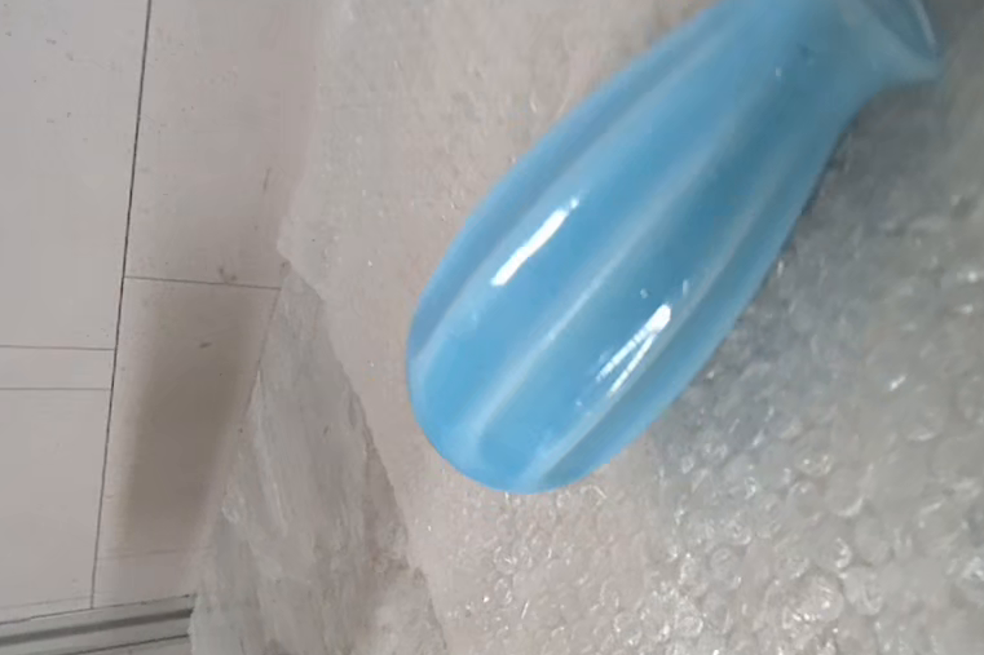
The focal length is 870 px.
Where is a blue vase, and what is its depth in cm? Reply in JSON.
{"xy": [660, 199], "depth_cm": 14.8}
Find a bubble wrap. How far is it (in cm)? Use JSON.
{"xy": [890, 645], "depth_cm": 17.6}
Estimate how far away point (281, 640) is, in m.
0.549
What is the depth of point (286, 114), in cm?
45.7
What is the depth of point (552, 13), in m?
0.254
